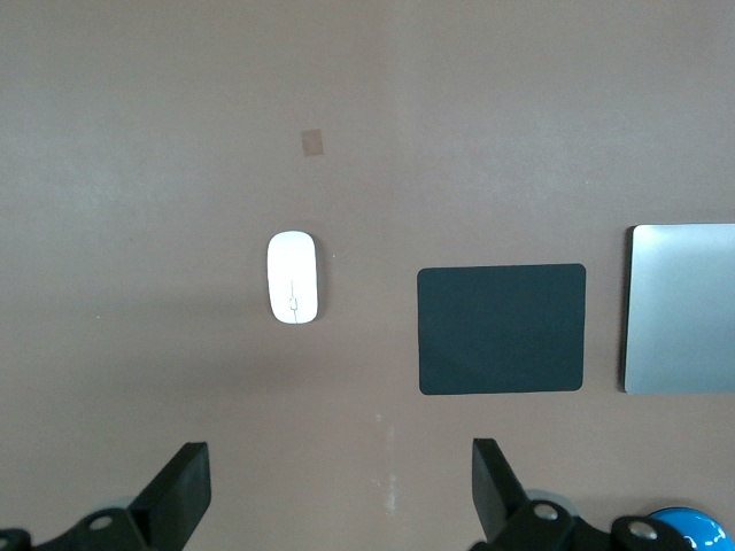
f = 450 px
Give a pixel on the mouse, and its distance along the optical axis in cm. (292, 277), 53.7 centimeters
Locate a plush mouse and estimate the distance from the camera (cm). Not in this picture.
